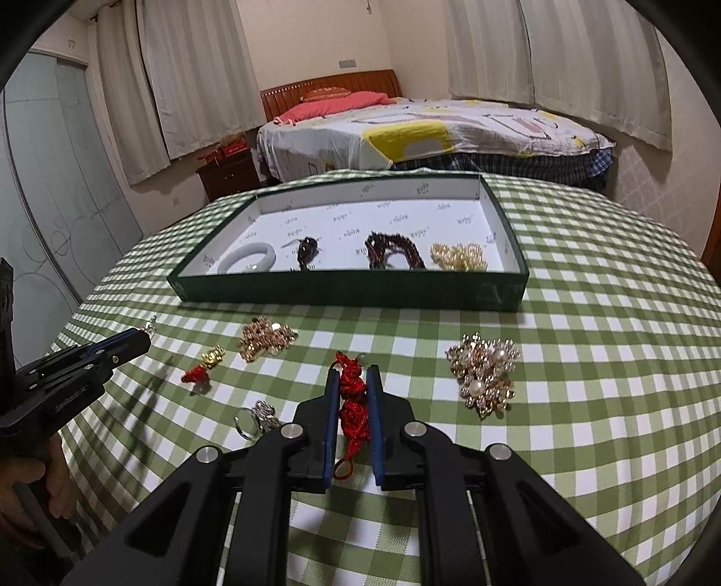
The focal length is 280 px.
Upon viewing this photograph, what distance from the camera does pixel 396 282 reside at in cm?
18.2

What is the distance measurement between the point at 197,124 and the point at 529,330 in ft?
8.49

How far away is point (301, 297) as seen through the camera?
216 millimetres

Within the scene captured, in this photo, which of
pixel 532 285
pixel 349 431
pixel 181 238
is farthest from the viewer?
pixel 181 238

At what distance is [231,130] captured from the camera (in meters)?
1.84

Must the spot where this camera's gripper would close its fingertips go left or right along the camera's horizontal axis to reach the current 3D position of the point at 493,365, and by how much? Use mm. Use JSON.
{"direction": "right", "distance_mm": 76}

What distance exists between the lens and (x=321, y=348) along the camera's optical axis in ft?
0.61

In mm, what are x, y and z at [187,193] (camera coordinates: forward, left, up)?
(2040, 1495, 1062)

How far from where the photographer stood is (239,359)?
193 millimetres

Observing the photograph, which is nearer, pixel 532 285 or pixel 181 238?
pixel 532 285

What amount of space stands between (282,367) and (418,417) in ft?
0.31

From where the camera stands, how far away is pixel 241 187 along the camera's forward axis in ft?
6.39

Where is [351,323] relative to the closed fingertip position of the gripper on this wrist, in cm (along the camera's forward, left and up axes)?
(6.9, 0.1, 2.6)

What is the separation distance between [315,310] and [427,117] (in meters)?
0.71

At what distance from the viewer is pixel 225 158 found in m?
1.75

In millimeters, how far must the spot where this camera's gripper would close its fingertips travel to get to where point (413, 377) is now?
45

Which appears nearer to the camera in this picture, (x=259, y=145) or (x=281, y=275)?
(x=281, y=275)

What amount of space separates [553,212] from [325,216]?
11.95 inches

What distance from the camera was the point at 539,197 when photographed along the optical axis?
0.29 m

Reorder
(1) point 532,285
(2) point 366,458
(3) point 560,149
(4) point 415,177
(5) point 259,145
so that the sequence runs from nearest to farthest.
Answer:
(2) point 366,458 → (1) point 532,285 → (4) point 415,177 → (3) point 560,149 → (5) point 259,145

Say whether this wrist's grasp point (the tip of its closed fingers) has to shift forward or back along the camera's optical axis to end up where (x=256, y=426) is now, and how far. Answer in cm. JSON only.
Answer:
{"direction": "forward", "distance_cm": 2.0}

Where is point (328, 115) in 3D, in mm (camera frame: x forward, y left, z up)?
(1667, 164, 1431)

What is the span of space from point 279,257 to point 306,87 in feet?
8.29

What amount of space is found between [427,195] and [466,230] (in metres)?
0.10

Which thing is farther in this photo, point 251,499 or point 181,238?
point 181,238

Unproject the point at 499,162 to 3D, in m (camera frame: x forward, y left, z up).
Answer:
(0.617, -0.419, 0.413)

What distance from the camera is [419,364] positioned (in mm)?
162
